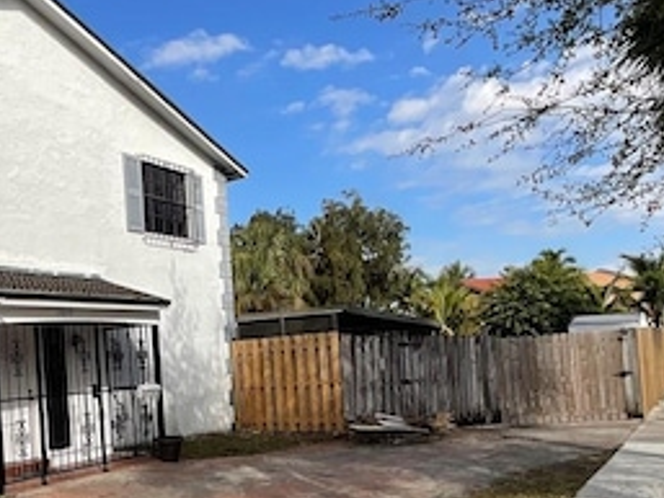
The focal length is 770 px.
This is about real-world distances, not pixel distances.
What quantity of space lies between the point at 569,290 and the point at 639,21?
129 feet

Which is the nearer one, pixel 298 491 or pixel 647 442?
pixel 298 491

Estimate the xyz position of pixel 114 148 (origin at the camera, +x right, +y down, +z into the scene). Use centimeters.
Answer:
(-389, -174, 1353)

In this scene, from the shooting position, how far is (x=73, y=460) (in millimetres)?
11128

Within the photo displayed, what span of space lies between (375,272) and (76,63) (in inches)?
1113

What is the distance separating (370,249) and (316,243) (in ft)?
9.15

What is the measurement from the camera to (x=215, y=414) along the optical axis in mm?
14984

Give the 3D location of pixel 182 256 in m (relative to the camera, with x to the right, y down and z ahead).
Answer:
(-3.00, 0.19, 14.95)

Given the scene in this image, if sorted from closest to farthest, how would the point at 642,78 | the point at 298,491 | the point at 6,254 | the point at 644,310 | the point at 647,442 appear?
1. the point at 642,78
2. the point at 298,491
3. the point at 6,254
4. the point at 647,442
5. the point at 644,310

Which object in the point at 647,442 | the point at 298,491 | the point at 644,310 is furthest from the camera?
the point at 644,310

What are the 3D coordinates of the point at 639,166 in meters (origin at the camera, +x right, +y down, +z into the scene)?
(2.61, -0.65, 7.47)

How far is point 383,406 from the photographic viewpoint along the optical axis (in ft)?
52.1

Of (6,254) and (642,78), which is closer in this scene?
(642,78)

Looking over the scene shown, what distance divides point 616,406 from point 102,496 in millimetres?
12298

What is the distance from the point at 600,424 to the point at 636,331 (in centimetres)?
270

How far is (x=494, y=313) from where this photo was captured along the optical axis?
43821 millimetres

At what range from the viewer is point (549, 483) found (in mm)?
9726

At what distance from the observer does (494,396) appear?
56.6 feet

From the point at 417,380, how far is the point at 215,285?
186 inches

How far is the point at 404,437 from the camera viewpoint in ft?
45.8

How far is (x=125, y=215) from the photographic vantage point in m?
13.5

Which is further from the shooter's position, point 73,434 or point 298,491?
point 73,434

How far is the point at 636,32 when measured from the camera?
24.3ft
